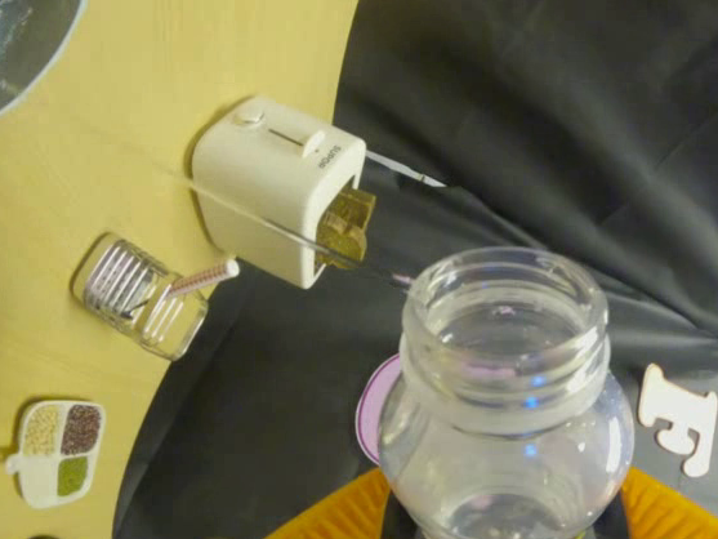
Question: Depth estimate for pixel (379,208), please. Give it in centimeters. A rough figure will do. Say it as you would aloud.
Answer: ninety-eight centimetres

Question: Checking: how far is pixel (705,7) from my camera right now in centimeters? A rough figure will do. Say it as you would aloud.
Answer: thirty-four centimetres

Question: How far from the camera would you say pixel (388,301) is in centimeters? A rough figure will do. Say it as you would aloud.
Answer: eighty-six centimetres

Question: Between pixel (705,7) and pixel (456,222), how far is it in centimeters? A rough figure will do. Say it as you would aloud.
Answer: seventy-seven centimetres

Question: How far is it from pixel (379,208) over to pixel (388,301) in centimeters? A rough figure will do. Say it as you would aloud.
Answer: twenty-seven centimetres

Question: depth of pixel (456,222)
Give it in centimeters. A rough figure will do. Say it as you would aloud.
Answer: one hundred centimetres

